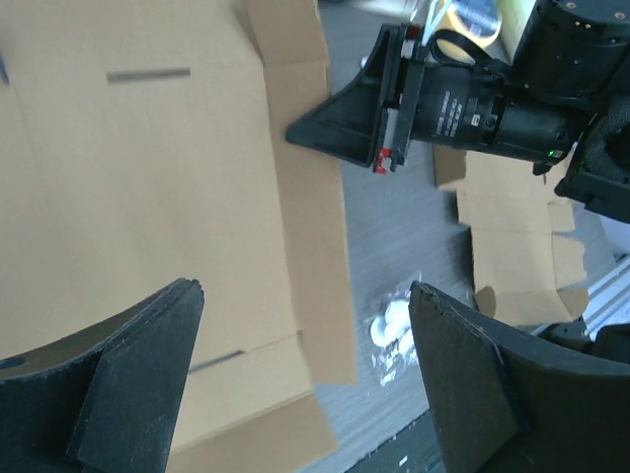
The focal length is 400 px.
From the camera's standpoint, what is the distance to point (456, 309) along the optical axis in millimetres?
108

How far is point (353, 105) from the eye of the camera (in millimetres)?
301

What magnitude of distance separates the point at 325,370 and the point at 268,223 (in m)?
0.164

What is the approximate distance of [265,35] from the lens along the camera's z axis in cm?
30.8

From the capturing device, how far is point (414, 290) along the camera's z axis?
0.465 ft

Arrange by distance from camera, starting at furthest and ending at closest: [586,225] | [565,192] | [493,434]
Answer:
[586,225] → [565,192] → [493,434]

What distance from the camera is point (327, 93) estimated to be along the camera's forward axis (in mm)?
314

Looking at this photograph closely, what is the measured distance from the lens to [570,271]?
0.630 m

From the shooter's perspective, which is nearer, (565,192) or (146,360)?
(146,360)

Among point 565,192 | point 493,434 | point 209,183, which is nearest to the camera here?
point 493,434

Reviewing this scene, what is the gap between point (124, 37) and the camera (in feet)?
0.936

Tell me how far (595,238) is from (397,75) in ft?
1.978

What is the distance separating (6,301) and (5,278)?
16 mm

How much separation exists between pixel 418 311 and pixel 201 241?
242mm

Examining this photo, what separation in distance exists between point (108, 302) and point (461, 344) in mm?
290

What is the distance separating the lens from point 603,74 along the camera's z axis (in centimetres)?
21.6

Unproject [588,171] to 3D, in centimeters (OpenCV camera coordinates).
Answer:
(17.0, -4.0, 24.5)

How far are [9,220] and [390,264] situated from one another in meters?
0.372

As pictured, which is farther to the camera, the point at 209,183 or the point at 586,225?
the point at 586,225

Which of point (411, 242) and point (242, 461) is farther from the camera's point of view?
point (411, 242)

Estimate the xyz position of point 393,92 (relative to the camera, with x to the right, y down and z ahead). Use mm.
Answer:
(54, -99, 275)

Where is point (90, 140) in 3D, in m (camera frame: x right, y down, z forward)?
(-0.163, -0.070, 0.287)

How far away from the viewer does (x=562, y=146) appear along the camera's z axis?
10.28 inches
